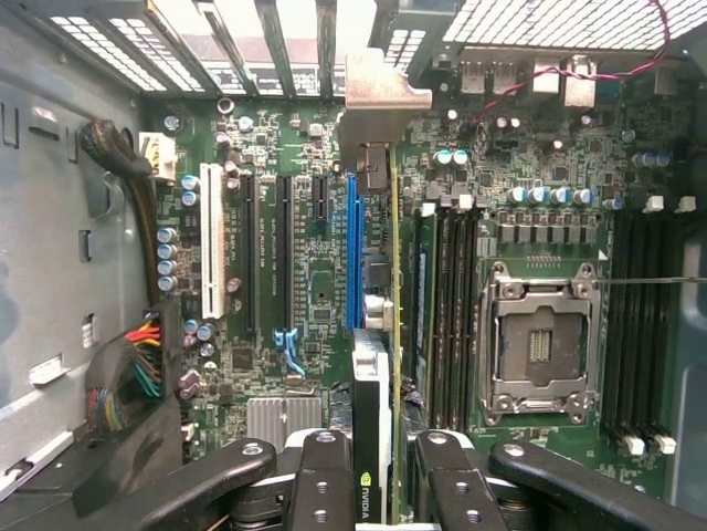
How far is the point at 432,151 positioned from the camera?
0.256 meters

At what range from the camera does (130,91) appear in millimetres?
228

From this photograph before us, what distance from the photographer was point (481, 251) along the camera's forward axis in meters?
0.263

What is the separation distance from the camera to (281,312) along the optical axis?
0.260 metres

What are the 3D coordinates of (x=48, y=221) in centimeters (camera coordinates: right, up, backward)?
(-11.9, 1.9, -16.8)

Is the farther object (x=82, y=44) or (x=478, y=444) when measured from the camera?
(x=478, y=444)

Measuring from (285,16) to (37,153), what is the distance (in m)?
0.106

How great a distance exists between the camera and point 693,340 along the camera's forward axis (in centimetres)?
26.5

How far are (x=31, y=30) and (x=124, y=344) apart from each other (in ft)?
0.432

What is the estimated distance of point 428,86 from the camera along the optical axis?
9.78 inches

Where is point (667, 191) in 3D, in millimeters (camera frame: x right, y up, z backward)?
(194, 48, -264)

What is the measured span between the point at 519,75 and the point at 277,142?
5.63 inches

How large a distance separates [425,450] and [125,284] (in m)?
0.190

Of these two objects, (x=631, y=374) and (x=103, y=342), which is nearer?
(x=103, y=342)

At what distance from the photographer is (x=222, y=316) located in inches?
10.16

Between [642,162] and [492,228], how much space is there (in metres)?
0.097

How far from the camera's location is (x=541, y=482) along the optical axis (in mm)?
90

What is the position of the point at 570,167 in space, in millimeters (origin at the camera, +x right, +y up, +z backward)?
(132, 62, -262)

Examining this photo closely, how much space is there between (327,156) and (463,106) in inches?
3.32

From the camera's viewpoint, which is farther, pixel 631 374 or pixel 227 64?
pixel 631 374

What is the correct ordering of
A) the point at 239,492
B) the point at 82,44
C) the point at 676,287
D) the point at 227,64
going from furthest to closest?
the point at 676,287 > the point at 227,64 > the point at 82,44 > the point at 239,492

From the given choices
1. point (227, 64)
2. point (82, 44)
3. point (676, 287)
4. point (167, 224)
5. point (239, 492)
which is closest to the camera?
point (239, 492)

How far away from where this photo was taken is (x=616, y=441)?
269 mm
